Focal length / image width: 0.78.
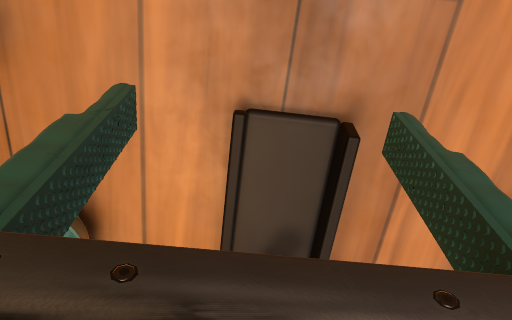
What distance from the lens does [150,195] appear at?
420mm

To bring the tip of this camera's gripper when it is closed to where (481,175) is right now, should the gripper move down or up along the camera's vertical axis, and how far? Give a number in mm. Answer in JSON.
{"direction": "down", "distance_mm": 26}

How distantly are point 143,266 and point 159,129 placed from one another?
32.4 cm

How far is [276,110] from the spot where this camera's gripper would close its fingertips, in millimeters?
170

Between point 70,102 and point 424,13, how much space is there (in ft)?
1.052

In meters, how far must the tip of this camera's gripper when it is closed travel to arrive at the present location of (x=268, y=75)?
0.162

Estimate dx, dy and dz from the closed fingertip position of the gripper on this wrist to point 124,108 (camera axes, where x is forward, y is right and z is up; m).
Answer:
(-0.025, -0.063, 0.003)

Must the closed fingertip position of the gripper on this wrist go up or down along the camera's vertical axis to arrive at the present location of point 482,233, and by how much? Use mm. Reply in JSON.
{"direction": "down", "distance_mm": 43}

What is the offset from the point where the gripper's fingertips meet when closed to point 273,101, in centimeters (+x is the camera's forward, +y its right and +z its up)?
(16.3, 1.2, 3.3)

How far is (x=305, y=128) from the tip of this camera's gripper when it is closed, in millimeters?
167

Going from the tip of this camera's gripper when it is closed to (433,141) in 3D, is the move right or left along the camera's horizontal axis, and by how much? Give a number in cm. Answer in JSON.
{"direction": "right", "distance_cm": 7.2}

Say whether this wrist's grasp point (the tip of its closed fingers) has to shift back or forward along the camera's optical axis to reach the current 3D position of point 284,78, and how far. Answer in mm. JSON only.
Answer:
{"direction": "forward", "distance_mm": 153}

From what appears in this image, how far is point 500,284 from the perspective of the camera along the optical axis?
7.9 cm

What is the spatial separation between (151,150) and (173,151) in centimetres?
2.2

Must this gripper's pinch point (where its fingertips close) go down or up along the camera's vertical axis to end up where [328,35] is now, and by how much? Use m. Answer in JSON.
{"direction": "up", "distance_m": 0.085}

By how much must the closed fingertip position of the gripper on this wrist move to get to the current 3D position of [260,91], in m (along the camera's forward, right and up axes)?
(0.159, 0.000, 0.042)

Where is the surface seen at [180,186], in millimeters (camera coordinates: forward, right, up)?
(414, -78, -27)

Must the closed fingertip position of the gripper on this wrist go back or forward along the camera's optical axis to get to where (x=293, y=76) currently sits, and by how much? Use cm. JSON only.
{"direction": "forward", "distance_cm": 15.2}

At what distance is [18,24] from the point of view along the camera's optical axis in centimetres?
34.2

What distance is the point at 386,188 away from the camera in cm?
41.2
